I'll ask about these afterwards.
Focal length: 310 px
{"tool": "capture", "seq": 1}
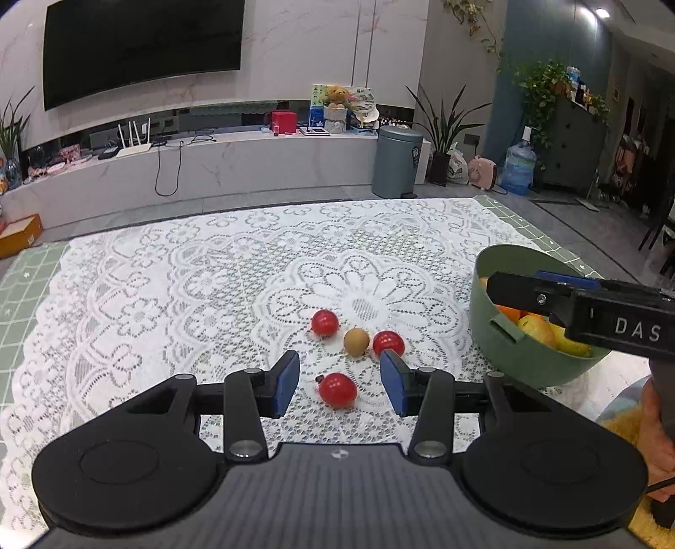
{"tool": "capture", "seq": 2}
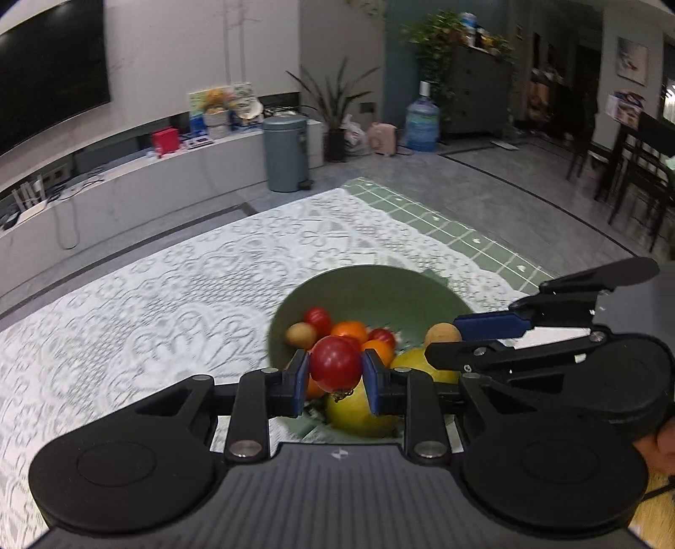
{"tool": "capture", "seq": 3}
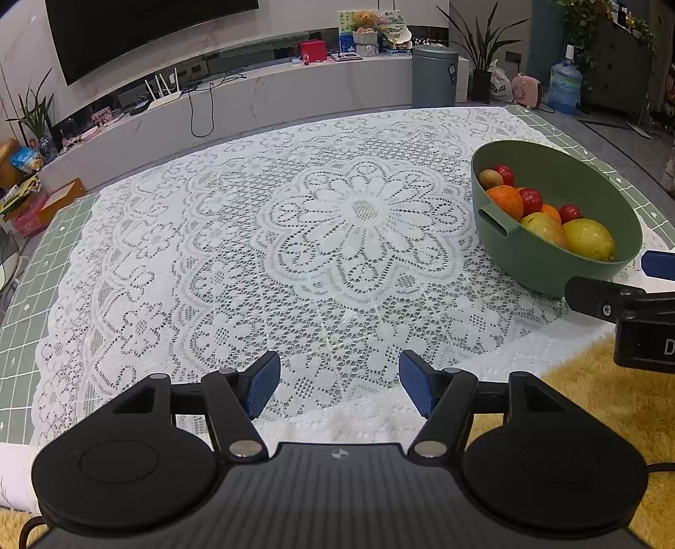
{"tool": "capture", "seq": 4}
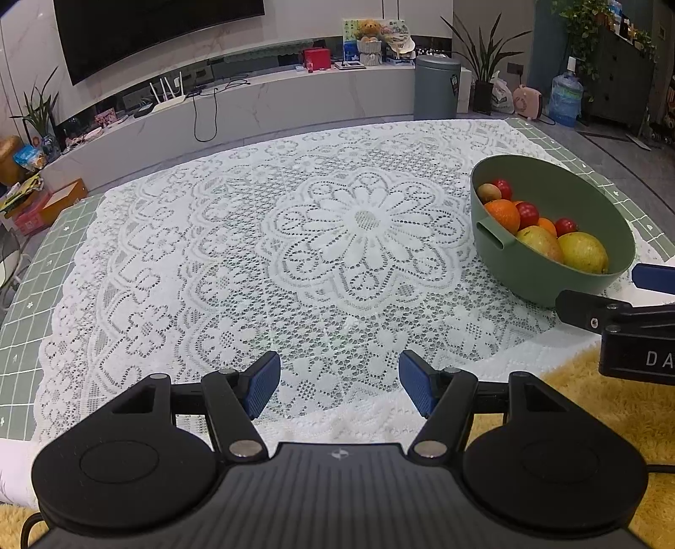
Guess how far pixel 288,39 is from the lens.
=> The depth of pixel 288,39 is 1.40 meters.
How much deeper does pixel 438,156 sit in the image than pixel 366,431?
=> Relative to the camera, pixel 438,156 is deeper than pixel 366,431 by 0.26 meters.
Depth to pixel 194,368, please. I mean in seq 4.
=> From where the picture was taken, pixel 194,368 is about 0.25 meters away.
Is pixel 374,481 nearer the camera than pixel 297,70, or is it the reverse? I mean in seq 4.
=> Between pixel 297,70 and pixel 374,481, the nearer to the camera turns out to be pixel 374,481.
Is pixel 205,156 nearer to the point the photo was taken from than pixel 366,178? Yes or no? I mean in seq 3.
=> No
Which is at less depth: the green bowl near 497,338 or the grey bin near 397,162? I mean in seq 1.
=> Depth-wise, of the green bowl near 497,338 and the grey bin near 397,162, the nearer is the green bowl.
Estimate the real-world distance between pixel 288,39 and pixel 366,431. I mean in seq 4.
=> Between pixel 288,39 and pixel 366,431, the distance is 1.95 meters.
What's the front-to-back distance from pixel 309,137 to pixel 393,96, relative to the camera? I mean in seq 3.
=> The depth offset of pixel 393,96 relative to pixel 309,137 is 1.09 meters.
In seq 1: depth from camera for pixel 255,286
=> In camera coordinates, pixel 255,286 has a depth of 0.38 meters.
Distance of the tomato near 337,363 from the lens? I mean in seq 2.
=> The tomato near 337,363 lies at roughly 0.14 meters from the camera.
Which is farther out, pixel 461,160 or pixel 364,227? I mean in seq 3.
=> Ranking pixel 461,160 and pixel 364,227 by depth, the farther comes out as pixel 461,160.
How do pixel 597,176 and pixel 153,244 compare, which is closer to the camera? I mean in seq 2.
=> Weighing pixel 597,176 against pixel 153,244 for camera distance, the nearer is pixel 153,244.
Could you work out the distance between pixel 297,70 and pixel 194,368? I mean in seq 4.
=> Measured in 3D, the distance from pixel 297,70 to pixel 194,368 is 1.78 meters.
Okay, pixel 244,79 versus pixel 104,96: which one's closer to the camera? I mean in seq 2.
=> From the camera's viewpoint, the closer of pixel 244,79 and pixel 104,96 is pixel 104,96.
